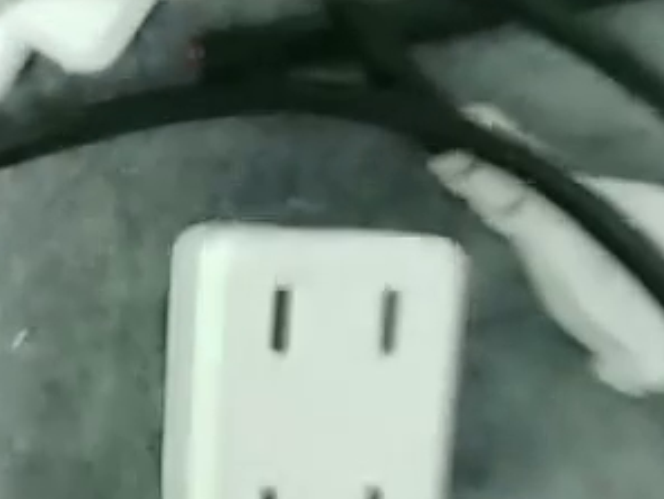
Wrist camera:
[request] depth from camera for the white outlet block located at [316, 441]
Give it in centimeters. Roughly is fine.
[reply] That's 10 cm.
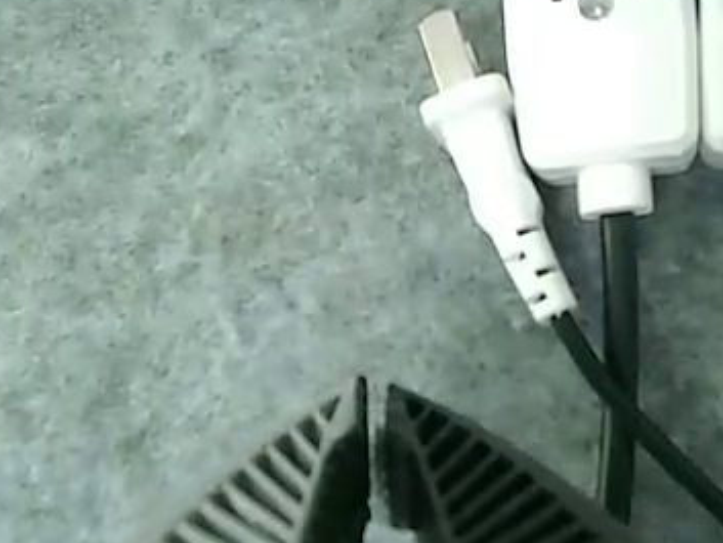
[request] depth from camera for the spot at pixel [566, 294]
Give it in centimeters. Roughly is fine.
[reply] That's 13 cm.
